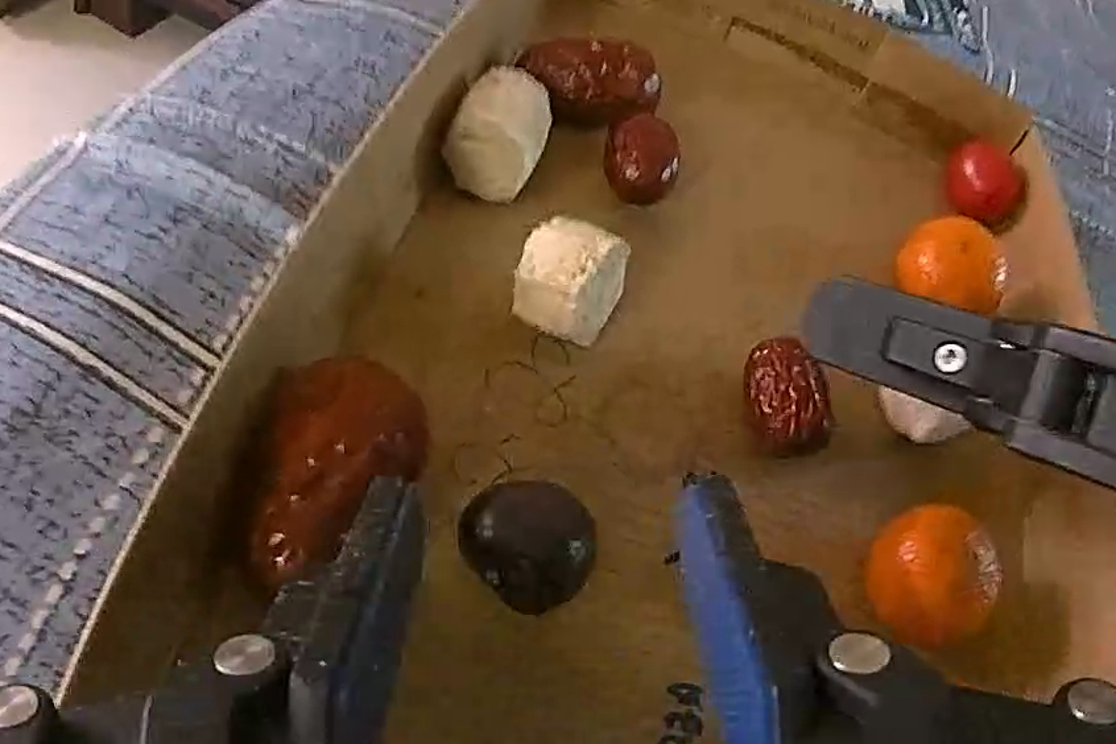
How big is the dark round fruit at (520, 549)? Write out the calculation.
Actual size ≈ 2.3 cm
Opposite edges: (487, 583), (574, 496)
Apparent size = √((574 - 487)² + (583 - 496)²) = 123 px
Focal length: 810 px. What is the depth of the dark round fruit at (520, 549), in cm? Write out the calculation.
Depth = focal length · actual size / apparent size = 810 · 2.3 / 123 = 15.1 cm
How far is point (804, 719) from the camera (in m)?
0.067
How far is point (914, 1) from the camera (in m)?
0.406
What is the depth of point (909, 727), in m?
0.061
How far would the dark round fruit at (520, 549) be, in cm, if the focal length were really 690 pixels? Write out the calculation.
Depth = focal length · actual size / apparent size = 690 · 2.3 / 123 = 12.9 cm
